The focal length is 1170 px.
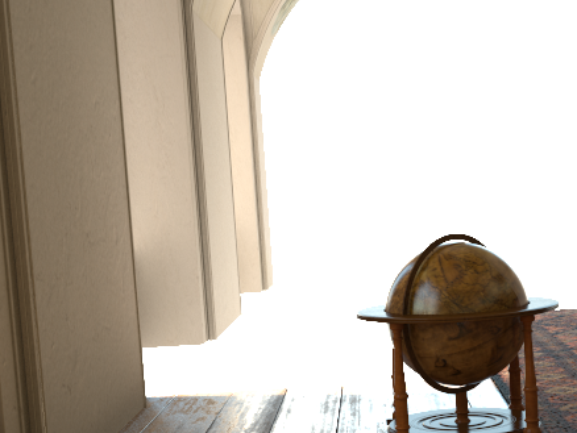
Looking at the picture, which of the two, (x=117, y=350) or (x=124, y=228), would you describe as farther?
(x=124, y=228)

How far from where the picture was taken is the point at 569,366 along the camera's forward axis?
10593 mm

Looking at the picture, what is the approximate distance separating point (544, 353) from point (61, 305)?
18.5 feet

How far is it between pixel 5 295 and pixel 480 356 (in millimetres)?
2834

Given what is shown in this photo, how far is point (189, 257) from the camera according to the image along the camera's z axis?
14.5 m

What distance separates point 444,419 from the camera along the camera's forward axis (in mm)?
7497

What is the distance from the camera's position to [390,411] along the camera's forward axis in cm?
917

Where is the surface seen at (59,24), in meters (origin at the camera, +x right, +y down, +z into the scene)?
(-1.58, -1.33, 8.33)

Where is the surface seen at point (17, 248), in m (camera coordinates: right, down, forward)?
(-1.61, 0.19, 7.05)

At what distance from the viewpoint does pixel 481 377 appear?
7114 millimetres

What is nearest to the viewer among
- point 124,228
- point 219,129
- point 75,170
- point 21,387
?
point 21,387

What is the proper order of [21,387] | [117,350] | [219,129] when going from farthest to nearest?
1. [219,129]
2. [117,350]
3. [21,387]

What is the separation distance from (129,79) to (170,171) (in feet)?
4.00

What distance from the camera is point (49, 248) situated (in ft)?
24.9

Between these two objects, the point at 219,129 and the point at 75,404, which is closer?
the point at 75,404

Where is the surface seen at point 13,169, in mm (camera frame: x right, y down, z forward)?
(-1629, -275, 7059)

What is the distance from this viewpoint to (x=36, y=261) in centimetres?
726

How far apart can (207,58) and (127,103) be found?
6.66ft

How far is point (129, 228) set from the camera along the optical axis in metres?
10.2

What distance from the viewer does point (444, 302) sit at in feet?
22.7

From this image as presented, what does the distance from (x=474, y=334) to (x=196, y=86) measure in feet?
28.5

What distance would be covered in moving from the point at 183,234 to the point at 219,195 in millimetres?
1986
